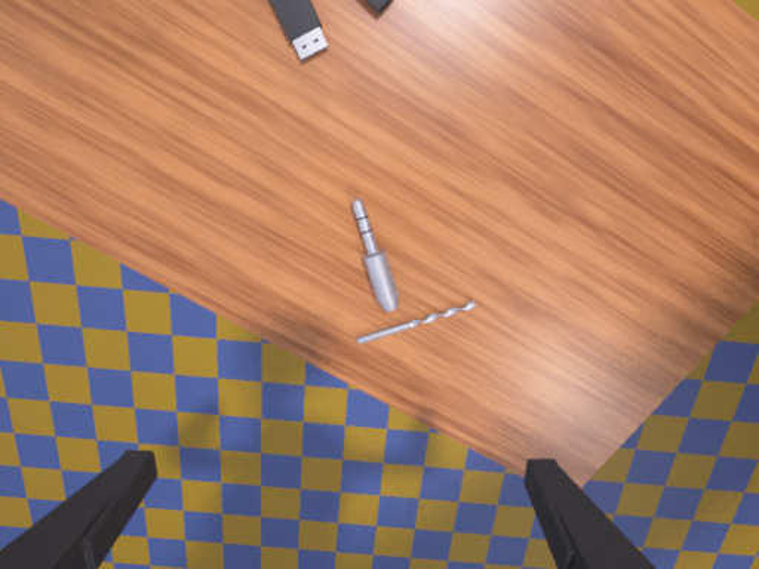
Is the drill bit at (412, 323) sitting left or right of the fingertips?
right
Left or right: where is the spot at pixel (672, 531) relative to the jaws?
right
Work out how much the end effector should move sideways and vertically to point at the plug at (301, 25). Measure in cm. Roughly is fine.
3 cm to the left, 13 cm up
teleop check: sideways distance from claw to the spot at pixel (707, 217), in cm? Roughly is fine.
18 cm to the right
From the wrist camera, does the spot at pixel (695, 100) show up left or right of the gripper?
right
